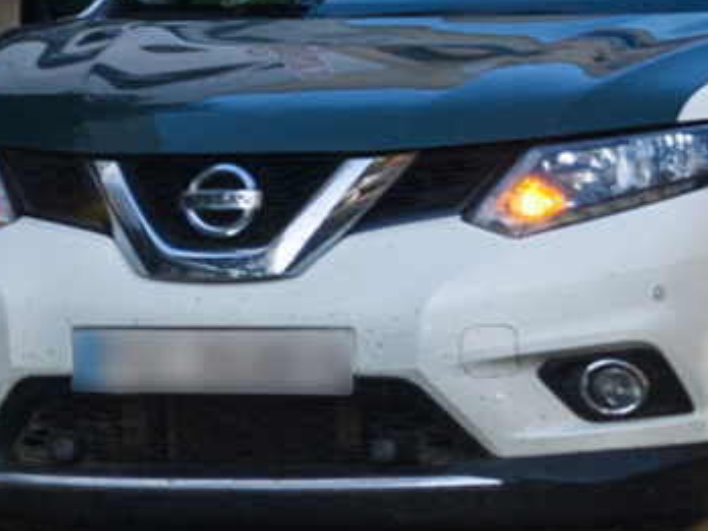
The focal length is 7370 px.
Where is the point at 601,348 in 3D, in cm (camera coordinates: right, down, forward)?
(41, 14, 1220)

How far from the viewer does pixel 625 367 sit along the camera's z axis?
12.2 metres

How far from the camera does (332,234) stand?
12.2m

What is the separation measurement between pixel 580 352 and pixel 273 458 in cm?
58

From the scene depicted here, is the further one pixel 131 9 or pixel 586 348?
pixel 131 9

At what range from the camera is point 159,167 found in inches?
491

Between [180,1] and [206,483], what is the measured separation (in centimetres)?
240

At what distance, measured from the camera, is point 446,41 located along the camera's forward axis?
13111 millimetres

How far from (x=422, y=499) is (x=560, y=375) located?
31 cm

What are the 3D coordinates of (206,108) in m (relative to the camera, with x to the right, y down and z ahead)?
(-0.25, -0.27, 12.48)

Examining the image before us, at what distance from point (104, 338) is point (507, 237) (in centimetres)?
73

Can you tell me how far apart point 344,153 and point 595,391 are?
58cm

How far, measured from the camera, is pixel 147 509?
12.4 meters

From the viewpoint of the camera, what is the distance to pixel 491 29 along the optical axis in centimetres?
1335

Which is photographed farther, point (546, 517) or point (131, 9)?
point (131, 9)

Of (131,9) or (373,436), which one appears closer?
(373,436)

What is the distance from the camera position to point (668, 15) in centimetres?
1357

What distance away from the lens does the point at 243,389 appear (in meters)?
12.3

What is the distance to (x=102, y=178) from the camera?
12553 mm

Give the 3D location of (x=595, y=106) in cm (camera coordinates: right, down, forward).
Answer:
(40, -26, 1228)

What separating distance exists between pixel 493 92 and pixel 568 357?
1.59 ft
